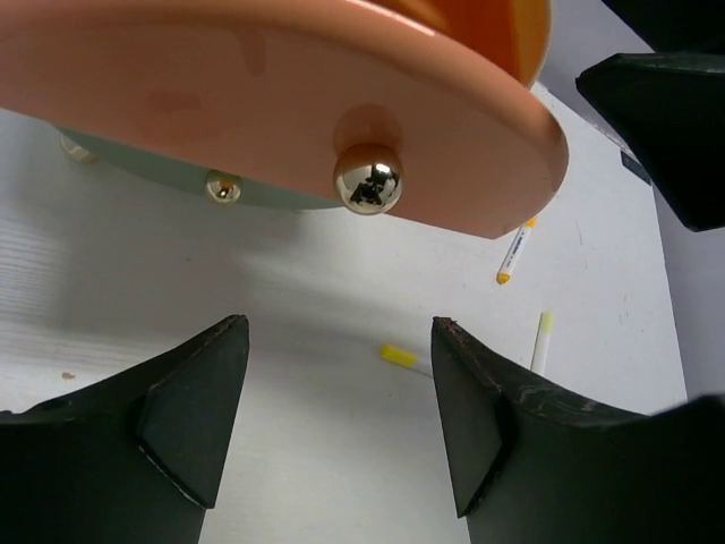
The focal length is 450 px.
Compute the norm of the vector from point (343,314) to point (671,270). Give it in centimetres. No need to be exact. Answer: 74 centimetres.
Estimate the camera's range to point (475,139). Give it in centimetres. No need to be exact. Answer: 13 centimetres.
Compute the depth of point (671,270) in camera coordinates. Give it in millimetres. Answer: 808 millimetres.
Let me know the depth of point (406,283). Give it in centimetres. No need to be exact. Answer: 42 centimetres.
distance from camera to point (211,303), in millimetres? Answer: 313 millimetres.
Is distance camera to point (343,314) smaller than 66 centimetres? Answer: Yes.
